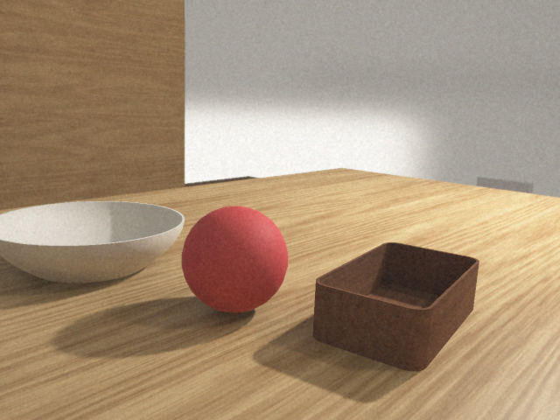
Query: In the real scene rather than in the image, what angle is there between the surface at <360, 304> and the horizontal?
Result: 90 degrees.
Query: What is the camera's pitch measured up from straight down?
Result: 78 degrees.
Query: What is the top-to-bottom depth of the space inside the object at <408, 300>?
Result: 3.2 centimeters.
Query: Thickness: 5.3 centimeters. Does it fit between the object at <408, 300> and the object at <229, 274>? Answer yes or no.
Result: No.
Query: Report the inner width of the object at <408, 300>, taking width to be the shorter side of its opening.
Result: 6.3 centimeters.
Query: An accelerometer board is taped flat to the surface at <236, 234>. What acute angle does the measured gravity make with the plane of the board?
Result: 41 degrees.
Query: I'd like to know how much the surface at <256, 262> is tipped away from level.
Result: 77 degrees.
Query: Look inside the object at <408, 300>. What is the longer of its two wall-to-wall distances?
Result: 11.0 centimeters.
